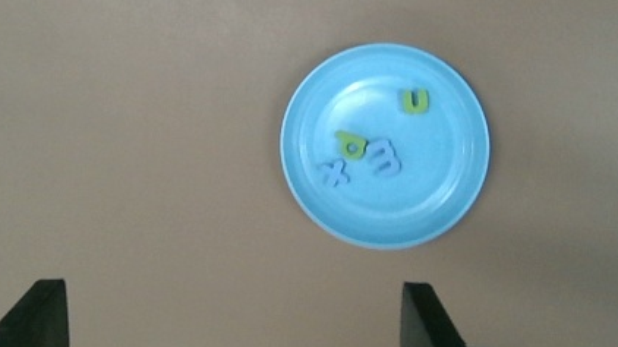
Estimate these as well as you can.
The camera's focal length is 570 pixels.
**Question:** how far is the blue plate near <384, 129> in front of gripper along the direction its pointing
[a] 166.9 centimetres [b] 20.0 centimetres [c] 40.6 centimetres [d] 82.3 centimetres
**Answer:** c

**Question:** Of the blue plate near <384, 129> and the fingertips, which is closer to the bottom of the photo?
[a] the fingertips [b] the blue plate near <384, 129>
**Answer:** a

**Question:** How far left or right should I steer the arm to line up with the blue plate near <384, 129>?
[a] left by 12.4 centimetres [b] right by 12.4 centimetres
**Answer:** b

